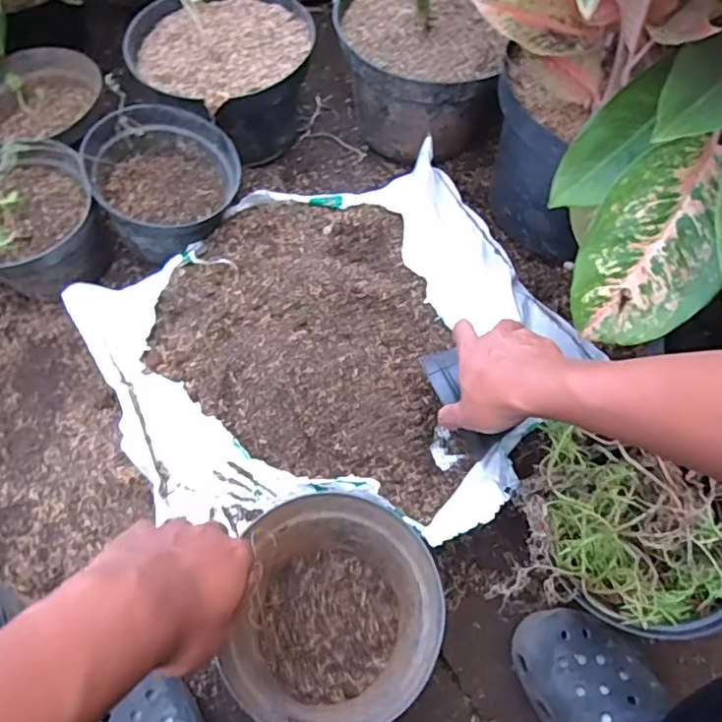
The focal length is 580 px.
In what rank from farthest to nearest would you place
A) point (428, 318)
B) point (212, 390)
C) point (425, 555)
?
1. point (428, 318)
2. point (212, 390)
3. point (425, 555)

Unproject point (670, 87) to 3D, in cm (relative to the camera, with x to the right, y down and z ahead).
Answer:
(22.8, -20.2, 42.8)

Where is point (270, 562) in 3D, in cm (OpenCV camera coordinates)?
(-8.8, 19.6, 56.5)

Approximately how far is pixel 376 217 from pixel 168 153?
277 millimetres

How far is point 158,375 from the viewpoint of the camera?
568mm

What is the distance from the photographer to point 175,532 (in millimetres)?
348

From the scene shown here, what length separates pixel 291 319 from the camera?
2.102ft

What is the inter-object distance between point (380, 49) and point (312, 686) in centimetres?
70.1

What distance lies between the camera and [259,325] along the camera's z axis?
0.631 m

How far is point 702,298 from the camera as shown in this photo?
0.480 metres

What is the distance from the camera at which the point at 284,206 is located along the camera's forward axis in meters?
0.731

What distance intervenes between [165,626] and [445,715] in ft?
1.189

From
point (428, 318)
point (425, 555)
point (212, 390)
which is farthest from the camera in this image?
point (428, 318)

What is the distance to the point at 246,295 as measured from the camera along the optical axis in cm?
65.6

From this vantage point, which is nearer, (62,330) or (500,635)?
(500,635)

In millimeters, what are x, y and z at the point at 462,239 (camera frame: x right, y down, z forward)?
(123, -147, 702)

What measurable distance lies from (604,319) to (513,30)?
0.842ft

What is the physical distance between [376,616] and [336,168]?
584mm

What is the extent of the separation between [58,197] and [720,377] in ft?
2.284

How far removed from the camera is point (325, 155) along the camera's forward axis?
83.5 cm

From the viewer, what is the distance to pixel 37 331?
27.80 inches

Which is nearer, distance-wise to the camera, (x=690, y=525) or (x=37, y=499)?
(x=690, y=525)
